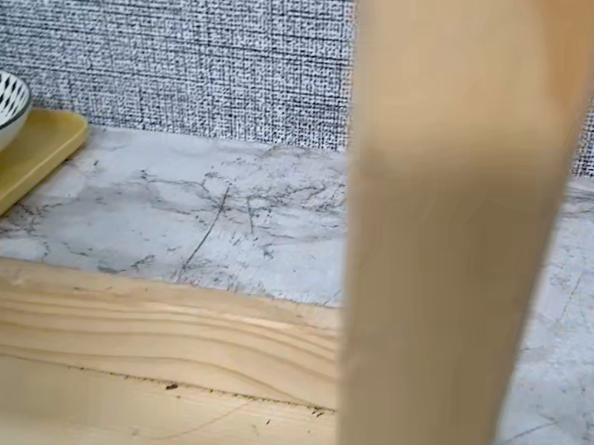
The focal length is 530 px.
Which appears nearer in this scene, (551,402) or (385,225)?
(385,225)

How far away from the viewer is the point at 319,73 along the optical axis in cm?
44.2

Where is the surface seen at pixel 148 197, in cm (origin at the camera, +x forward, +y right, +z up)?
(43.8, -11.2, 1.6)

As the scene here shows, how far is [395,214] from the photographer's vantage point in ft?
0.132

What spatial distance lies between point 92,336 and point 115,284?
0.089ft

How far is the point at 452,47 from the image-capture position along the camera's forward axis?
3.4cm

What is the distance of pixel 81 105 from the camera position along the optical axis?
0.525 m

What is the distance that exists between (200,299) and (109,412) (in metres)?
0.064

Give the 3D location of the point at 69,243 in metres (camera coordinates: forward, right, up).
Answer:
(0.381, -0.149, -0.016)

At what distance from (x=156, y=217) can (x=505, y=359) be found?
38.6 centimetres

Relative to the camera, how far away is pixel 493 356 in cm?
4.3

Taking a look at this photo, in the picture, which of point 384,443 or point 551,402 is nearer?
point 384,443

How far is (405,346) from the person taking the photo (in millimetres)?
46

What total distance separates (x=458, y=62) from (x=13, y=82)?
51.6 cm

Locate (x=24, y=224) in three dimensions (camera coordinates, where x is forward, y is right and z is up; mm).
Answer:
(398, -184, -4)

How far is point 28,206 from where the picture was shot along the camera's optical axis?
0.420 meters

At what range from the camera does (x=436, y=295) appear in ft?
0.138

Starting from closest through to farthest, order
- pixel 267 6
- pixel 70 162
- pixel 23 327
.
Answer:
pixel 23 327
pixel 267 6
pixel 70 162

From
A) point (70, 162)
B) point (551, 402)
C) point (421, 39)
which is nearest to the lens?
point (421, 39)

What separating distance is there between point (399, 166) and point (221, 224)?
36.7cm

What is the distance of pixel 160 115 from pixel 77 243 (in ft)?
0.522

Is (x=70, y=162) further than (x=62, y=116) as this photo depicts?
No

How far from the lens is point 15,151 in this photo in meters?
0.467
